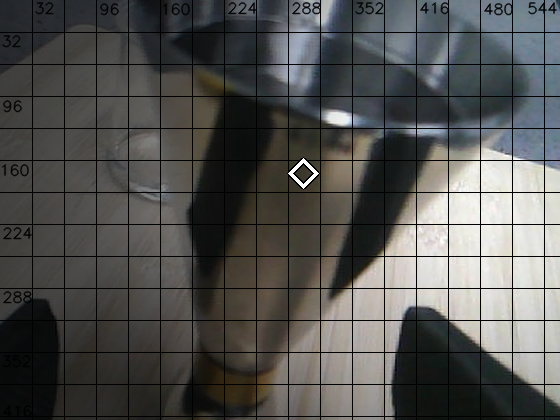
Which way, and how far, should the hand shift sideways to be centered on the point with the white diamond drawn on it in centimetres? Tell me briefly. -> Roughly 0.8 centimeters right for the point with the white diamond drawn on it.
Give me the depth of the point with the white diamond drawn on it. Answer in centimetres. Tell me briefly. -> 7.0 centimeters.
